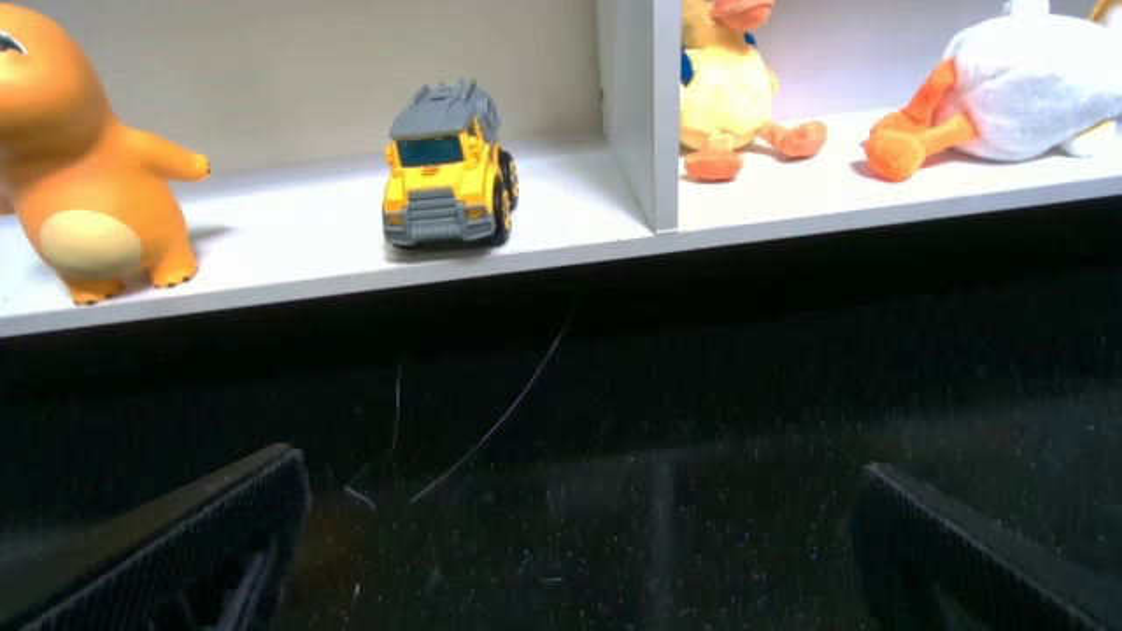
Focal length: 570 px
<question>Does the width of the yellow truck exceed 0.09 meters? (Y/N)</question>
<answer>N</answer>
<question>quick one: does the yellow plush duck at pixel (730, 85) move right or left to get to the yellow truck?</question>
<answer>left</answer>
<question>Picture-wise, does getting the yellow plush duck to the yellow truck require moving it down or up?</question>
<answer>down</answer>
